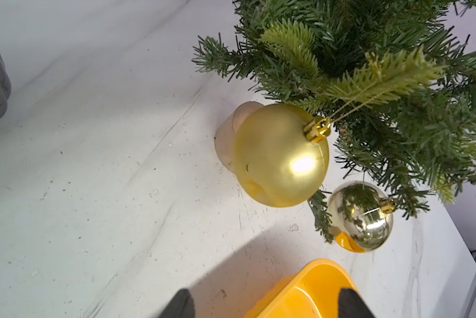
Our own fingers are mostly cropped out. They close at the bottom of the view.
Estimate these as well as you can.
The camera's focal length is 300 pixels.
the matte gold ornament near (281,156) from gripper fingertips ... 75 millimetres
